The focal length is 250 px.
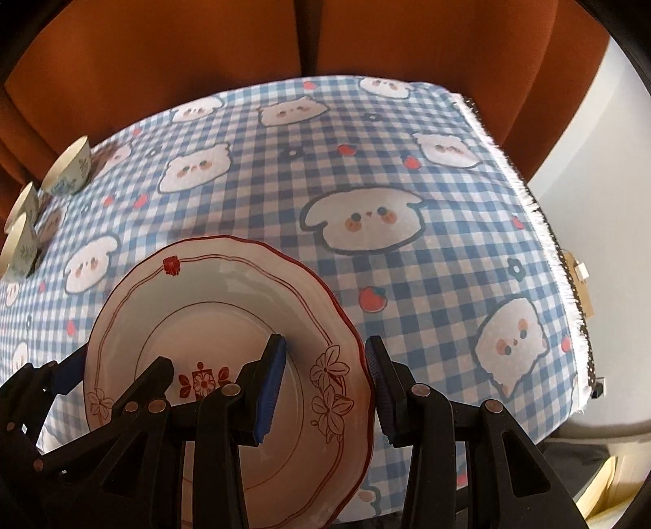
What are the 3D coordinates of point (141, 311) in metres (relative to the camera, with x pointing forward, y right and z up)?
(0.124, -0.112, -0.020)

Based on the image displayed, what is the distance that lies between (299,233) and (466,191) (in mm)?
207

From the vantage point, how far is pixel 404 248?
220 millimetres

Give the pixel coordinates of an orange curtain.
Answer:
[203, 49]

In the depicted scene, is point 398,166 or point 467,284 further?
point 398,166

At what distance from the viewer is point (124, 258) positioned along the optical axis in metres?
0.214

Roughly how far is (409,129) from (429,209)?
157 mm

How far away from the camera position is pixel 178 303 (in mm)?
133

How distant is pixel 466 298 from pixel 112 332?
0.278 m

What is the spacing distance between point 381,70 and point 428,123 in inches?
6.43

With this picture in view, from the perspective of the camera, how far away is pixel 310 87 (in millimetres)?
334

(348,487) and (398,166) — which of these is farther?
(398,166)

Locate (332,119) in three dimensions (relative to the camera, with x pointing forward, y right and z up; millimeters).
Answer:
(302, 13, 226)

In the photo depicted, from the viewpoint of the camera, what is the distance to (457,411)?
0.066 m

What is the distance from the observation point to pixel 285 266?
0.124 m

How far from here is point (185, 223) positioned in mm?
230

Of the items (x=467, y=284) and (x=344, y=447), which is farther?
(x=467, y=284)

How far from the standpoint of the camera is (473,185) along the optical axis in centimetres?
25.9
